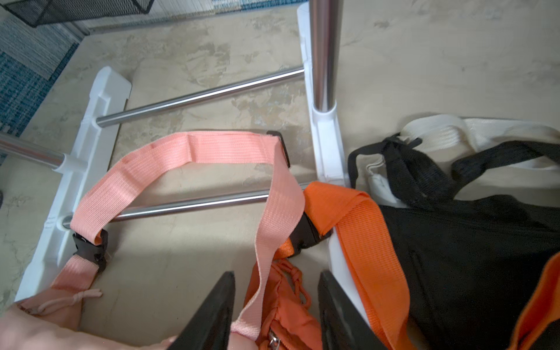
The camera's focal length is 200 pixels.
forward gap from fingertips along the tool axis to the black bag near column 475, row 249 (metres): 0.06
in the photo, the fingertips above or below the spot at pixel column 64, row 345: above
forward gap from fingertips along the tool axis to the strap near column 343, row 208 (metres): 0.08
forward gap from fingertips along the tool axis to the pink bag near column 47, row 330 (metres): 0.02
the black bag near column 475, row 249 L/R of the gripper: right
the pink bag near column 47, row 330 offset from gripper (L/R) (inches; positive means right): -7
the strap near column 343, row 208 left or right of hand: right
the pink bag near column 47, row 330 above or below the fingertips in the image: below
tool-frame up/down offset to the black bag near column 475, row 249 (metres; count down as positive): 0.04
